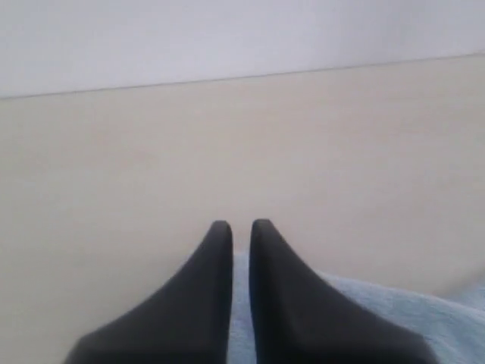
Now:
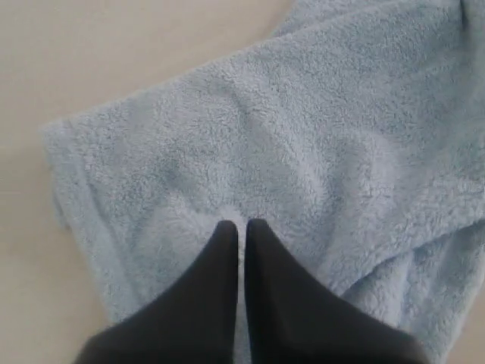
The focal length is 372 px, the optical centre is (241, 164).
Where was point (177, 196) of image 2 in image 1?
out of view
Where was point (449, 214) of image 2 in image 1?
out of view
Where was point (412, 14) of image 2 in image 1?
out of view
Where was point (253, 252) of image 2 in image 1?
on the gripper
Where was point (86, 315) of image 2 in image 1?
out of view
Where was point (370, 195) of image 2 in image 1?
out of view
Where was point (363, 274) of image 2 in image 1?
out of view
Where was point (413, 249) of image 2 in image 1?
out of view
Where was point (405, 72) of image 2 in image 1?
out of view
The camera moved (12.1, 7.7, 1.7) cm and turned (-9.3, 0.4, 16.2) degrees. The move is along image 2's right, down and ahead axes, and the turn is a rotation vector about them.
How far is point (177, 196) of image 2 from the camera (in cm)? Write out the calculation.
Match in image 1: out of view, so can't triangulate
Depth by eye ~ 25.8 cm
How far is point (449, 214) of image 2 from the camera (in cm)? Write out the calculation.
Match in image 1: out of view, so can't triangulate
Depth by eye ~ 20.2 cm
